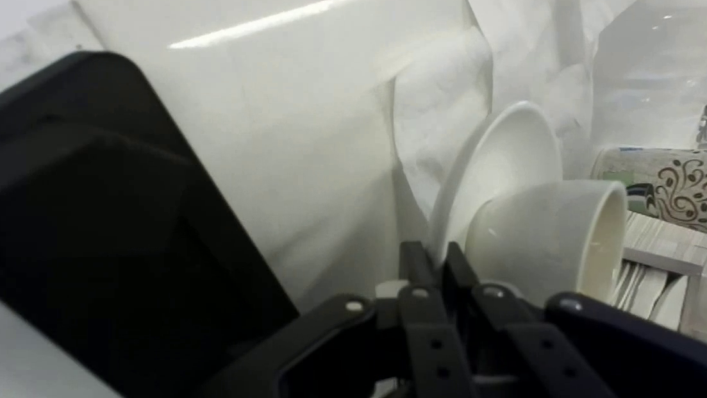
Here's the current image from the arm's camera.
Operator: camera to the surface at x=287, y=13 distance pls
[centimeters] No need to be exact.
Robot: The depth is 18 centimeters.
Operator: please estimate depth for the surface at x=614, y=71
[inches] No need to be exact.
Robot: Maybe 19 inches.
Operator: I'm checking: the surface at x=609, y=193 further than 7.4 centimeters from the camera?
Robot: yes
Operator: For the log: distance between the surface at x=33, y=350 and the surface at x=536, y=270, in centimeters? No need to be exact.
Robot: Around 16 centimeters, point to point.
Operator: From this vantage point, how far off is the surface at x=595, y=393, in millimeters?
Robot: It's roughly 81 millimeters from the lens.
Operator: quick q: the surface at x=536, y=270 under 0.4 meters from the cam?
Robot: yes
